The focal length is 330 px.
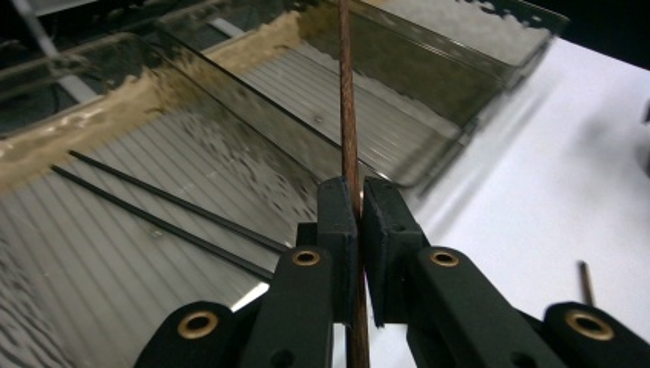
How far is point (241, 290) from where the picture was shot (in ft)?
0.715

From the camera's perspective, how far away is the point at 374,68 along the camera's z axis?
355 millimetres

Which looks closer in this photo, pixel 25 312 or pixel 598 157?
pixel 25 312

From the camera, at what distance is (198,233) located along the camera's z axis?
0.241 meters

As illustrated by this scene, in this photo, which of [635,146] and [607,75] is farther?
[607,75]

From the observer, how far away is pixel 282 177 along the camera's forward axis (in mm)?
216

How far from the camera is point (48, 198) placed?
25.1cm

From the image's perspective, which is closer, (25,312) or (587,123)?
(25,312)

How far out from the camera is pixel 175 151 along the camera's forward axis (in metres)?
0.289

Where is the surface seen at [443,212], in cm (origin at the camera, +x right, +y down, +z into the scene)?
(9.8, 2.4, 27.2)

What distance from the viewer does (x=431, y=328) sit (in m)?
0.065

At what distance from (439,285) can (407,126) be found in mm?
288

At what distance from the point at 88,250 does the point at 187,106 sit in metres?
0.128

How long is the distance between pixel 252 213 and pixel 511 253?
0.201 m

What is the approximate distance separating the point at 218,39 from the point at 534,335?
0.365 meters

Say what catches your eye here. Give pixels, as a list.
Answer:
- chopstick (348, 115)

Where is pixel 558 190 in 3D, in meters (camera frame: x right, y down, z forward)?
(0.212, 0.007, 0.297)

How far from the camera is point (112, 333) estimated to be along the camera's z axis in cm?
19.7
